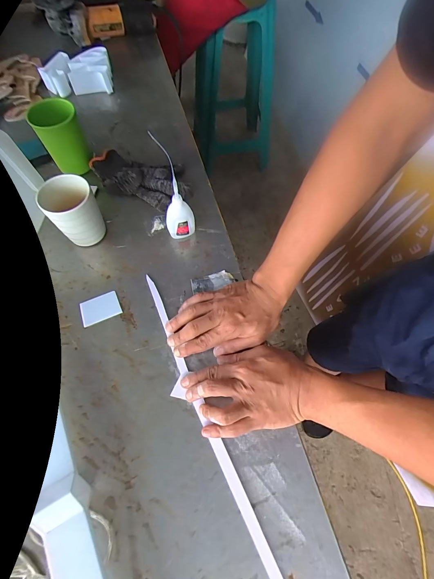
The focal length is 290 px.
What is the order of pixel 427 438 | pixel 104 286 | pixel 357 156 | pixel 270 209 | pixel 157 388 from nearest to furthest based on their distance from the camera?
pixel 427 438
pixel 357 156
pixel 157 388
pixel 104 286
pixel 270 209

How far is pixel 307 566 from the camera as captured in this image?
0.995 ft

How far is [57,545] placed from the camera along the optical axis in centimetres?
27.7

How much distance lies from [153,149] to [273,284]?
408 millimetres

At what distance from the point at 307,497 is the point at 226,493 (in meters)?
0.092

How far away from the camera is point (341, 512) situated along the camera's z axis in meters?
0.951

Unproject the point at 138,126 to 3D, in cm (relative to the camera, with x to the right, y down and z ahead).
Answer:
(-16.5, -34.2, 60.8)

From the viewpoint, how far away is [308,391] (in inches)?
13.09

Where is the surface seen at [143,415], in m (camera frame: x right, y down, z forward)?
(-0.093, 0.159, 0.366)

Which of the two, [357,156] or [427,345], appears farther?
[427,345]

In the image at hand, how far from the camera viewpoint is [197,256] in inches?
18.47

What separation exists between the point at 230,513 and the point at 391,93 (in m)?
0.454

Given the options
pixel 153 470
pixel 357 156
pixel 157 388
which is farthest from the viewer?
pixel 157 388

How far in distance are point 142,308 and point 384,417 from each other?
1.068 ft

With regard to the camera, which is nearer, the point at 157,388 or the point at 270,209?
the point at 157,388

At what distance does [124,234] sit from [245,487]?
16.05 inches

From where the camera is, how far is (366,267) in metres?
0.968

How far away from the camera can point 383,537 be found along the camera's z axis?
923mm

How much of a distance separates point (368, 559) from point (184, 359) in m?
1.035

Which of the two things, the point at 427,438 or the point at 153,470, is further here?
the point at 153,470

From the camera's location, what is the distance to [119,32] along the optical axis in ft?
2.591

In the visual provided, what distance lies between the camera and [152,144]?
0.595 m

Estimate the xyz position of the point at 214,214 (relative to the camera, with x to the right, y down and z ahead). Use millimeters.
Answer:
(-4, -134, 516)
